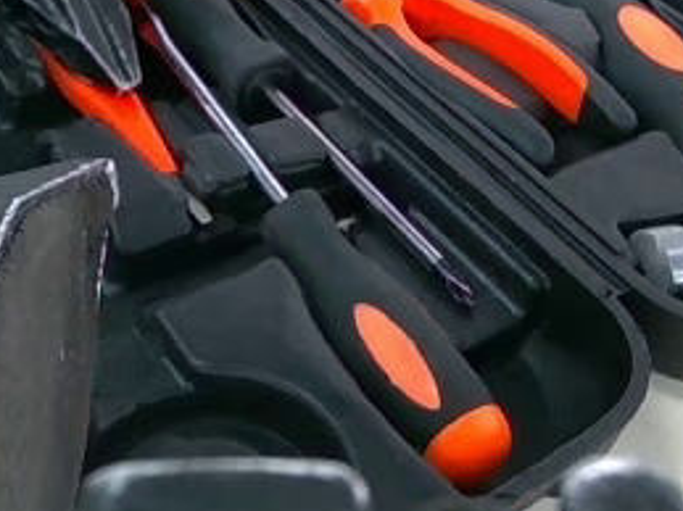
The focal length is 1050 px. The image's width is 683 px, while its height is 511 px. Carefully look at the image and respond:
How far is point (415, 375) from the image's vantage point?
21.8cm

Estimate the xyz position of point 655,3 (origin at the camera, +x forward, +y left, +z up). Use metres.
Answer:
(0.360, -0.111, 0.090)

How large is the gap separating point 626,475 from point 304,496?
0.017 m

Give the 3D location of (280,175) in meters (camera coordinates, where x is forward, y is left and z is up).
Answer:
(0.269, 0.015, 0.022)

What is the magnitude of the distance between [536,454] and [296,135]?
10.4 centimetres

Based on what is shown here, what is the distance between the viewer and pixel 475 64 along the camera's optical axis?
0.320m

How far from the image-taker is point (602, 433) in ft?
0.692

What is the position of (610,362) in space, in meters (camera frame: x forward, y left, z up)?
(0.235, -0.060, -0.023)

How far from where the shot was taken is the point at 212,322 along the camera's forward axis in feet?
0.748

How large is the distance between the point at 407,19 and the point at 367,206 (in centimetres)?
9.9

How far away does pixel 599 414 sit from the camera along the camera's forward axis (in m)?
0.232

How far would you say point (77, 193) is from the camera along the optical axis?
9.3 cm

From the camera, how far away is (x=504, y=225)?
0.262m

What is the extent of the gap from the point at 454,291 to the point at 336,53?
90 millimetres

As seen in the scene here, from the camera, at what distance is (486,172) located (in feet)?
0.902

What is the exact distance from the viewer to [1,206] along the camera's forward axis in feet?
0.263
